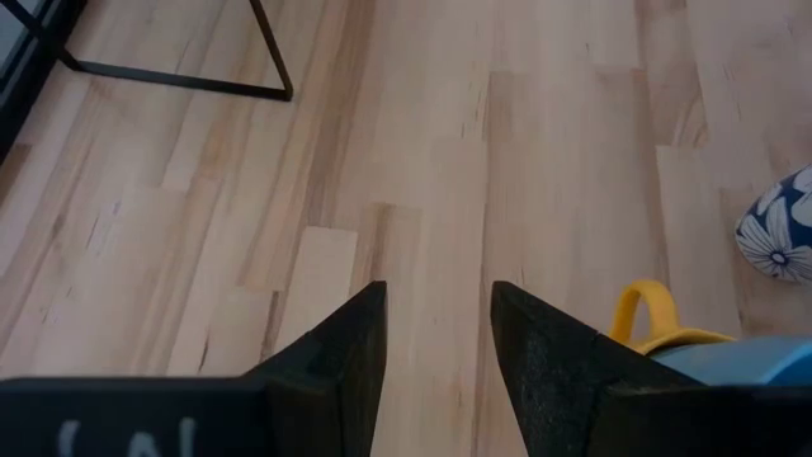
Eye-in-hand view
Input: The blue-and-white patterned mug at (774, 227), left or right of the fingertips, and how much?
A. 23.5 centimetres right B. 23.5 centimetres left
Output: A.
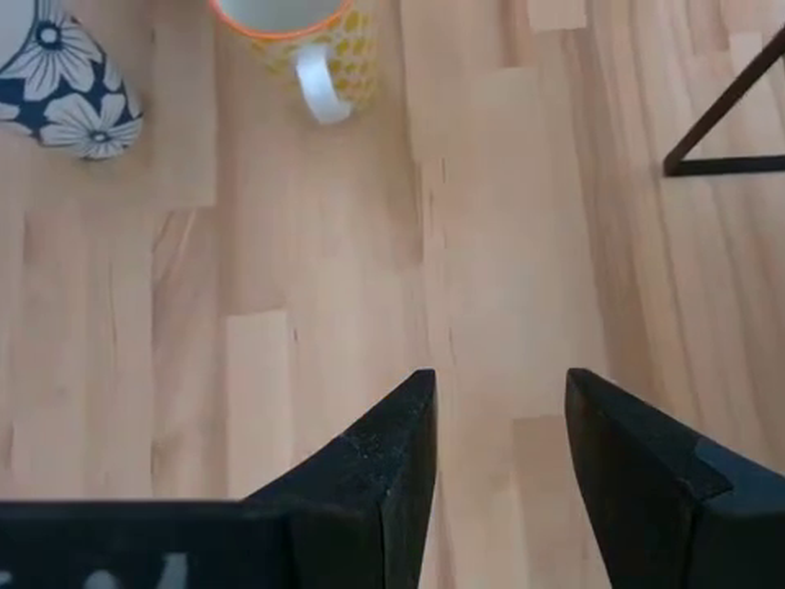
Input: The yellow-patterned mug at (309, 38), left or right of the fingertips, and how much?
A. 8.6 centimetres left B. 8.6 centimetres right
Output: A.
